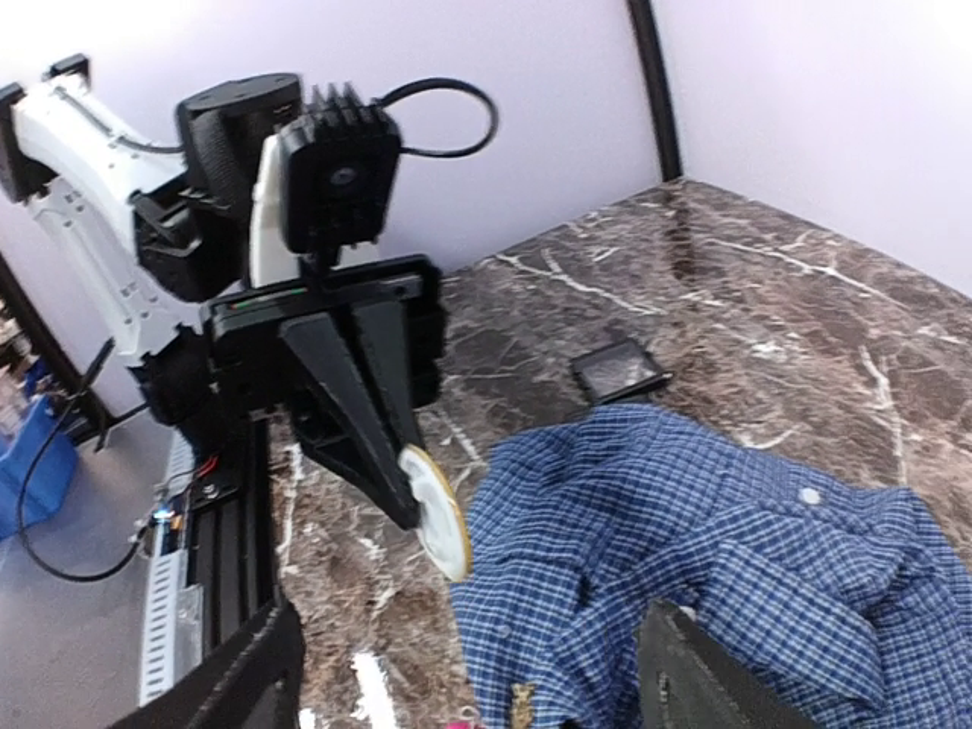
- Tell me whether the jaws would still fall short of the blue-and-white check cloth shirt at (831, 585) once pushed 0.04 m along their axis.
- Yes
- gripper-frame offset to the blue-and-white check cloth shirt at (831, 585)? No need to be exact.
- Right: 0.16 m; down: 0.08 m; forward: 0.06 m
